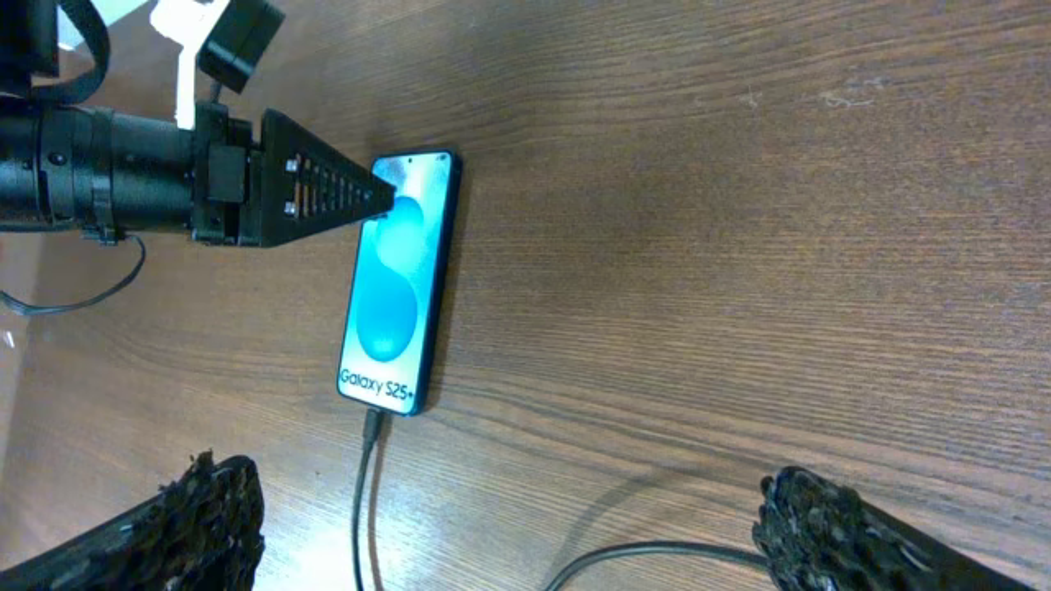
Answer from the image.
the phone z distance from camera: 32.8 cm.
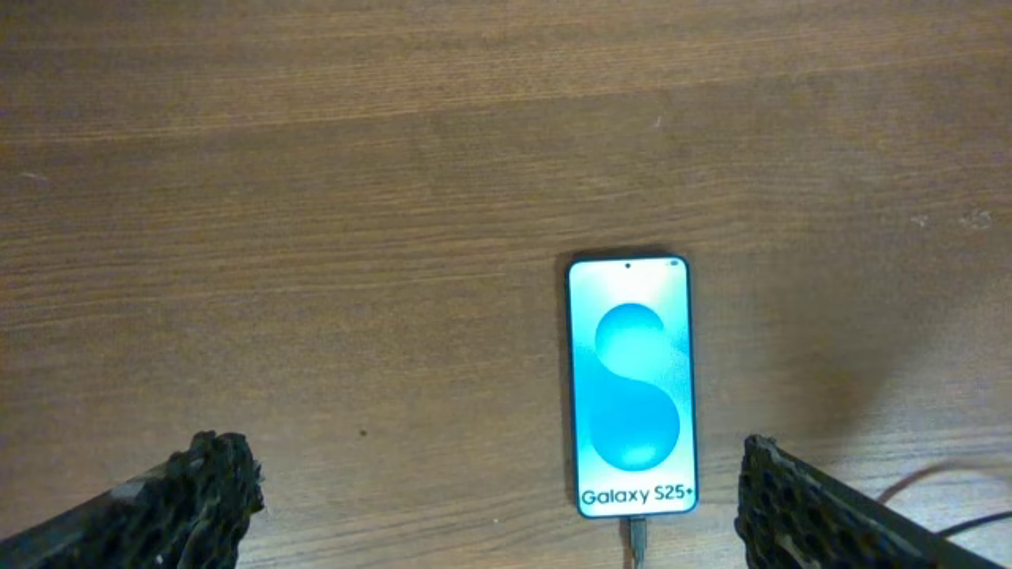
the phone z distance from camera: 31.2 cm.
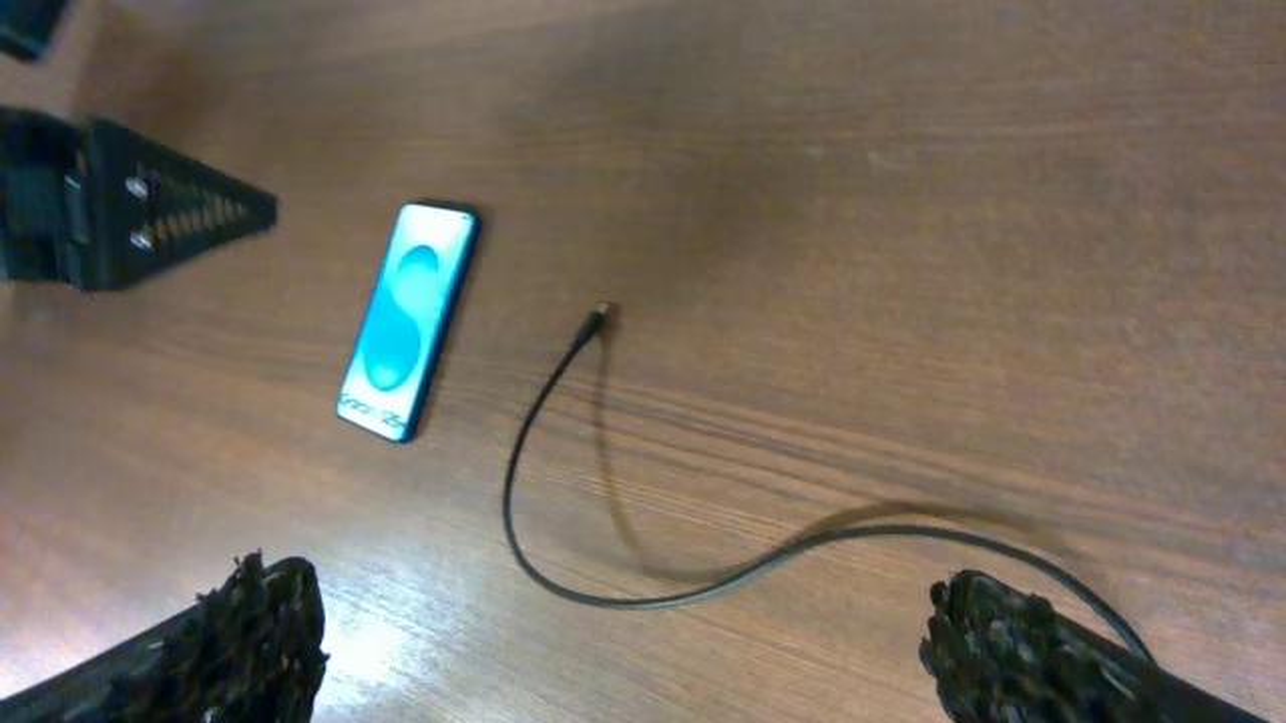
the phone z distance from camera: 44.4 cm.
